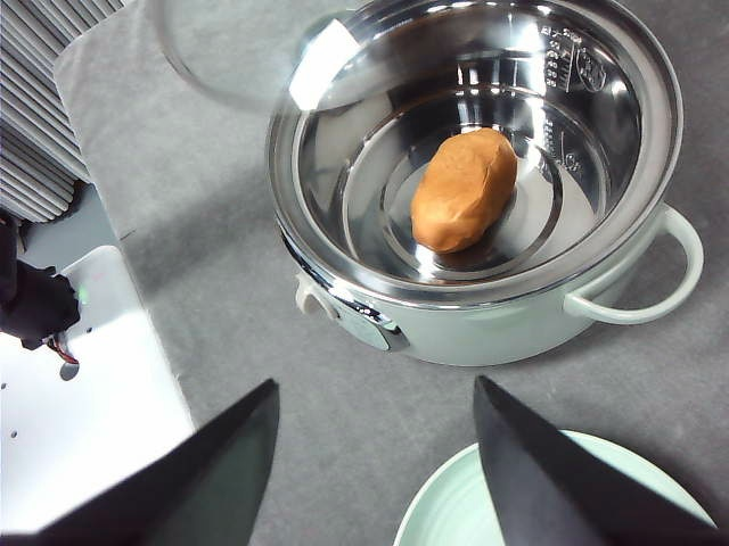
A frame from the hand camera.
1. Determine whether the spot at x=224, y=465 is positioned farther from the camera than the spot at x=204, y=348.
No.
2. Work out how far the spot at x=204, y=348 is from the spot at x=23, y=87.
Measured point to point, the spot at x=204, y=348 and the spot at x=23, y=87 are 119.7 centimetres apart.
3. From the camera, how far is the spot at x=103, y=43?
The range from the camera to the spot at x=103, y=43 is 63.9 centimetres.
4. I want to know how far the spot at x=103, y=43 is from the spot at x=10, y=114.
distance from the spot at x=103, y=43 to the spot at x=10, y=114 is roughly 86.9 centimetres
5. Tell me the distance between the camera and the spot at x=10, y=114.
The camera sees the spot at x=10, y=114 at a depth of 128.5 centimetres.
